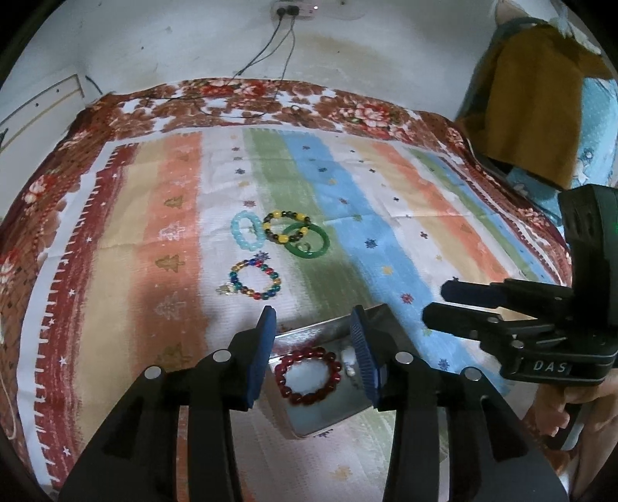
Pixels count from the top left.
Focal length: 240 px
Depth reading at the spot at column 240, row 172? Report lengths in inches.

about 18.0 in

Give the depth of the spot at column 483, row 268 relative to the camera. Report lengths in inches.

about 17.5 in

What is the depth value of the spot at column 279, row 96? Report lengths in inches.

about 31.8 in

